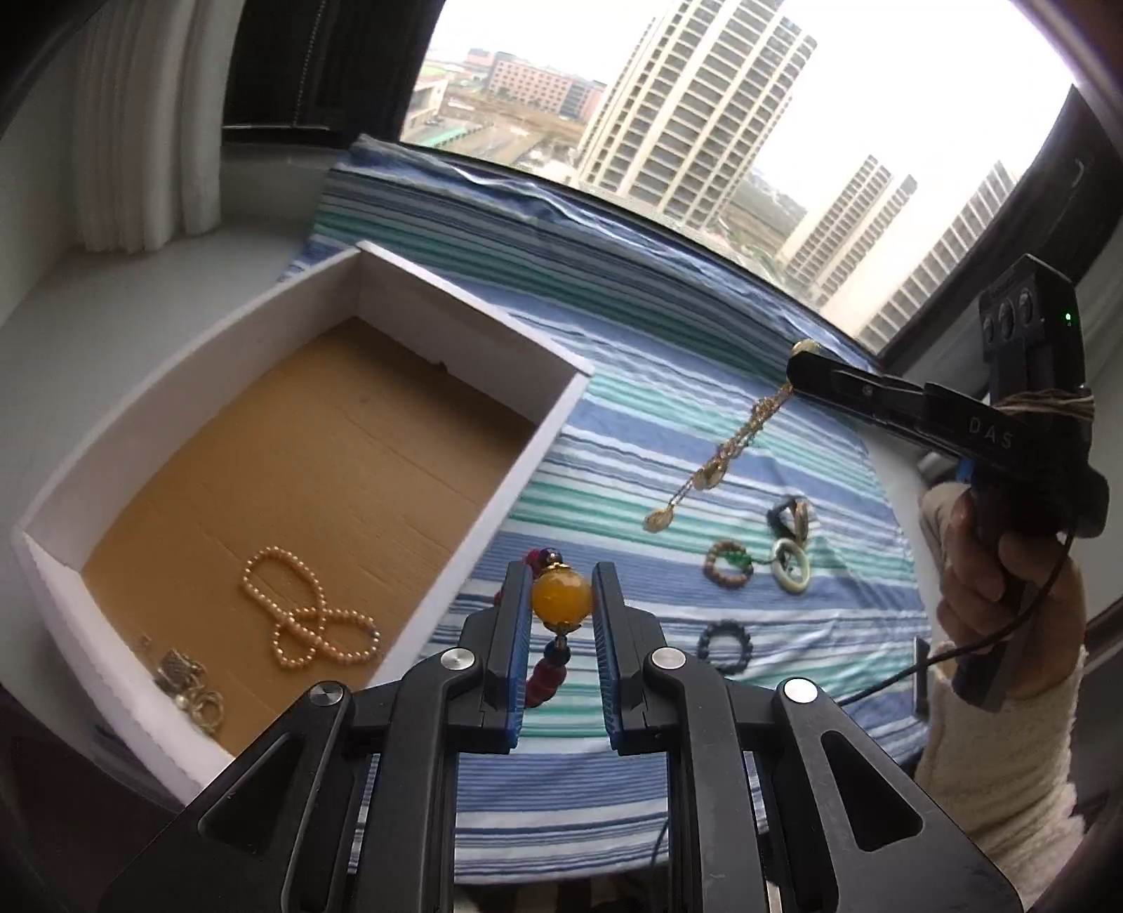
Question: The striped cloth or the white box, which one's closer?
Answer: the white box

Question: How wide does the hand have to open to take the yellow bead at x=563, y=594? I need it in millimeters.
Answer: ~17 mm

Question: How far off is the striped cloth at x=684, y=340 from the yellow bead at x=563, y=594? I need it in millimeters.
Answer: ~710 mm

